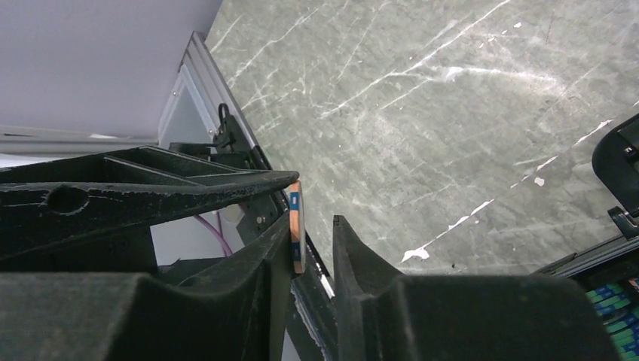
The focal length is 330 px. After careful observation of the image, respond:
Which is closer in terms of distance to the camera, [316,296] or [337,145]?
[337,145]

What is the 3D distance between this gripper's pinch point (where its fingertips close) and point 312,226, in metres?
0.29

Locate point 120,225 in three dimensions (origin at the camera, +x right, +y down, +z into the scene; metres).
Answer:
(-0.066, 0.015, 0.105)

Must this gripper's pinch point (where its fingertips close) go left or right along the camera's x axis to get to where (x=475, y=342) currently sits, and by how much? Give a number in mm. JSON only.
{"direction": "right", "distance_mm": 19}

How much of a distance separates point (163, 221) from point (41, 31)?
56.4 centimetres

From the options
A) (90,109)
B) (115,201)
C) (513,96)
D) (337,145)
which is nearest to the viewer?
(115,201)

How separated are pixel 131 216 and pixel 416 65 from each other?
0.966 ft

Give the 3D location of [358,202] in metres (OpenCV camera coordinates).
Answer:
(0.038, 0.028, 0.381)

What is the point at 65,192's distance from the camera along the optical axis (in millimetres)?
95

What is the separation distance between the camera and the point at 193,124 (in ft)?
2.07

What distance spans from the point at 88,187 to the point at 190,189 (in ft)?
0.10

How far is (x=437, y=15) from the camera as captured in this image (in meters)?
0.31

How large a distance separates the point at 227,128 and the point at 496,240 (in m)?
0.42

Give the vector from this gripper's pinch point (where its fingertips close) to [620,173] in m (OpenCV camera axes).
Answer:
(0.194, -0.022, 0.057)

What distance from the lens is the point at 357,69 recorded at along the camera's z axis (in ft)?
1.22

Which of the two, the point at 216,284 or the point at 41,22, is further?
the point at 41,22

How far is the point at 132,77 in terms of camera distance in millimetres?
611

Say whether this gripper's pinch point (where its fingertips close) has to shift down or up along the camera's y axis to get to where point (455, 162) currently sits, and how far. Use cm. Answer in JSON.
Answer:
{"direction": "up", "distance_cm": 3.4}

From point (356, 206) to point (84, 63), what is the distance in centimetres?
52.2

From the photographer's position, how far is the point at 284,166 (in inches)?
18.29

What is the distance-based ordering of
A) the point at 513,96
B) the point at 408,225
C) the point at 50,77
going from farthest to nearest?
the point at 50,77 → the point at 408,225 → the point at 513,96

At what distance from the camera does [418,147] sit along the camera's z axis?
0.33 metres

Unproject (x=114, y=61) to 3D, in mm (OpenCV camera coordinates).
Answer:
(-369, -207, 567)

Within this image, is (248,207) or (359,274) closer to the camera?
(359,274)

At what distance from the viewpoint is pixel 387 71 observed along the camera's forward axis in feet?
1.13

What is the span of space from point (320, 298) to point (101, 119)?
1.875ft

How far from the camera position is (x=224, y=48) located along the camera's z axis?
0.55 meters
